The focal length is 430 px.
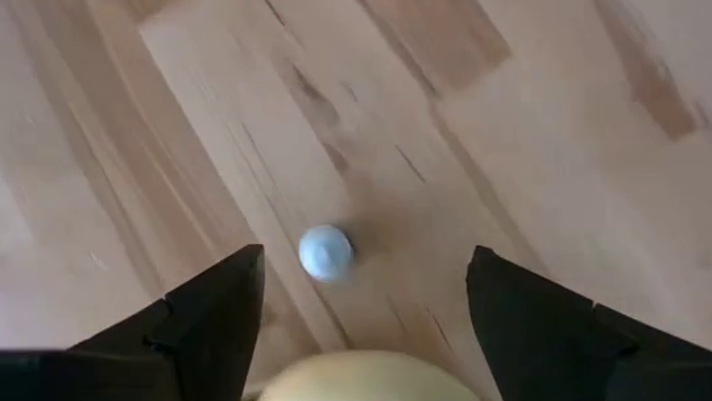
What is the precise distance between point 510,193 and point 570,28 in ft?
0.243

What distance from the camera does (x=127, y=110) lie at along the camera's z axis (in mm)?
185

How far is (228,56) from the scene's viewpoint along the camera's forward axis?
0.185 meters

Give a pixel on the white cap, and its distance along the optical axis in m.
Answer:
(325,251), 0.146 m

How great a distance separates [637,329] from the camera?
69 millimetres

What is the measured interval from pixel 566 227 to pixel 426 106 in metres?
0.075

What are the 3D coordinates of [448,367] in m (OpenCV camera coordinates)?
(0.037, 0.067, 0.175)

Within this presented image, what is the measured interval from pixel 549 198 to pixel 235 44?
0.149 metres

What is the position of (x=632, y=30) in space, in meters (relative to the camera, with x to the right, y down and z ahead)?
(0.114, -0.070, 0.180)

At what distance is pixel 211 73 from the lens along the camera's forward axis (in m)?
0.185

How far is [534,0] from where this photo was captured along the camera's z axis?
18.2 centimetres

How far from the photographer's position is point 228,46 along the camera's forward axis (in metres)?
0.185

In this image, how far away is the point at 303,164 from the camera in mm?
181

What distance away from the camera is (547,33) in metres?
0.181

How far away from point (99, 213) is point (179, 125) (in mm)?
53
